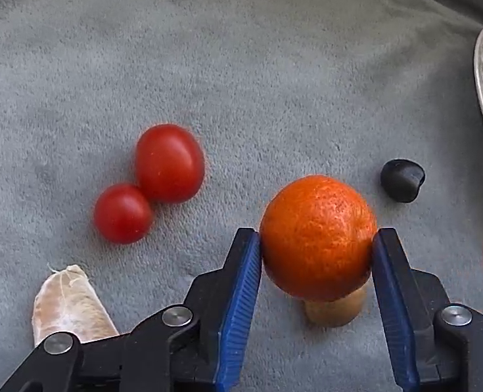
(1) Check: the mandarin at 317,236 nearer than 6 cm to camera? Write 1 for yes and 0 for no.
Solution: 0
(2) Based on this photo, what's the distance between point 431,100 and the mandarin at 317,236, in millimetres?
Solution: 170 mm
